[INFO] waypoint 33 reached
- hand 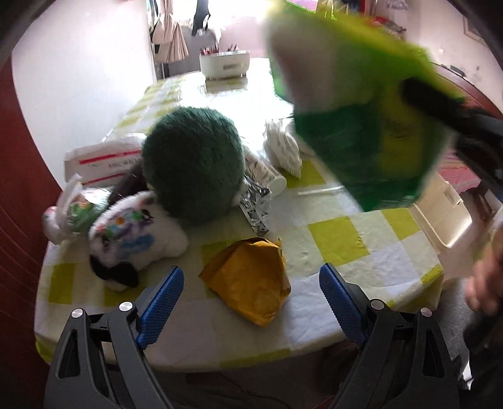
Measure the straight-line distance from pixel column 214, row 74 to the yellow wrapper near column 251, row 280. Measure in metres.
0.810 m
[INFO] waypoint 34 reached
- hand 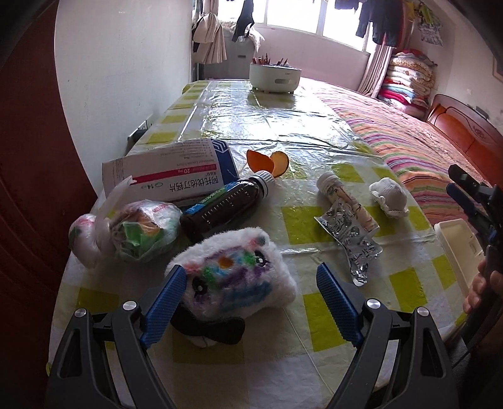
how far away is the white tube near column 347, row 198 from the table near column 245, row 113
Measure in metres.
0.371 m
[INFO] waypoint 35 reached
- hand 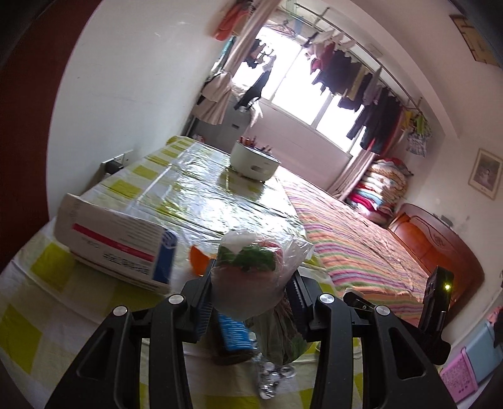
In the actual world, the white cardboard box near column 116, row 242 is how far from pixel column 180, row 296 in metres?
0.148 m
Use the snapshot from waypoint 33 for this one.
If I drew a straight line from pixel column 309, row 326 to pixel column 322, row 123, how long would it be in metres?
0.150 m
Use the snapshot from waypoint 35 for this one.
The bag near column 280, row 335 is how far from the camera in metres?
0.098 m
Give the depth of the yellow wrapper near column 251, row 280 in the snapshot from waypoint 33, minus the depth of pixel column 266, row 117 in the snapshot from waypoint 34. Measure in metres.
-0.313 m
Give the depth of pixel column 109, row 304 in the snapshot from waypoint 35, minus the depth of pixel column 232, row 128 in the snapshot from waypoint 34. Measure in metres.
-0.240 m
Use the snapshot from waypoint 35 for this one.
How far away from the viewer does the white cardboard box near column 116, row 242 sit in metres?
0.168 m
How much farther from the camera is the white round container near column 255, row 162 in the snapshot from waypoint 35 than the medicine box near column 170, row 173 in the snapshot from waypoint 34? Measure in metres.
0.579 m
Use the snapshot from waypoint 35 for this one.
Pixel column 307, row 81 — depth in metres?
2.320 m
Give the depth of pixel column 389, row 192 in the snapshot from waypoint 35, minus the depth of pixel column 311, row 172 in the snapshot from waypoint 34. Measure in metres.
2.036 m
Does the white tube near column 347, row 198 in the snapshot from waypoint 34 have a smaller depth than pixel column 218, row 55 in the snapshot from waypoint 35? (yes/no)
yes
